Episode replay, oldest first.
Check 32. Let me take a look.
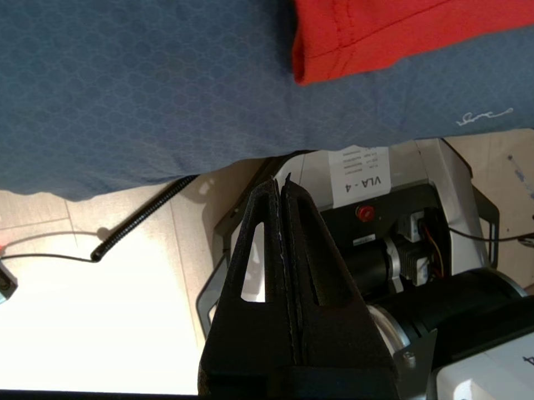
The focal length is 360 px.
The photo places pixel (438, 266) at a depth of 0.723 m.
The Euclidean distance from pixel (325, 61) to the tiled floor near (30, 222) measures 0.715 m.
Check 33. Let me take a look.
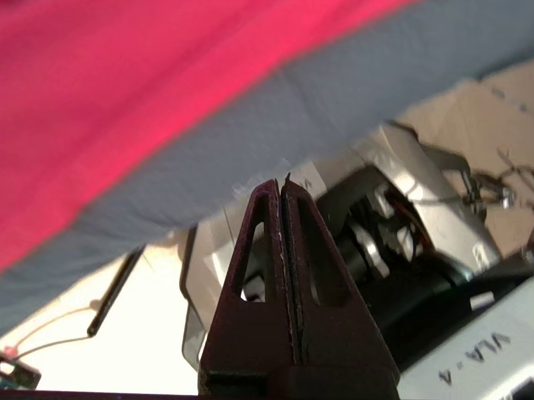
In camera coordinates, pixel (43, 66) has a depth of 0.131 m.
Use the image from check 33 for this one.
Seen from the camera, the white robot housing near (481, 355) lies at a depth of 0.288 m.
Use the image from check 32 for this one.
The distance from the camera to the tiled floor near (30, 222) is 0.676 m.
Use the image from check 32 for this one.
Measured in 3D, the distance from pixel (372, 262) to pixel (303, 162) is 0.260 m.
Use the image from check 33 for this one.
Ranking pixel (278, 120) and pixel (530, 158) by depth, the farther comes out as pixel (530, 158).
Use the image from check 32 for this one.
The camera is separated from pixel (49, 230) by 0.692 m.
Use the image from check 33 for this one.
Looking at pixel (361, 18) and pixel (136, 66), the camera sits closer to pixel (136, 66).
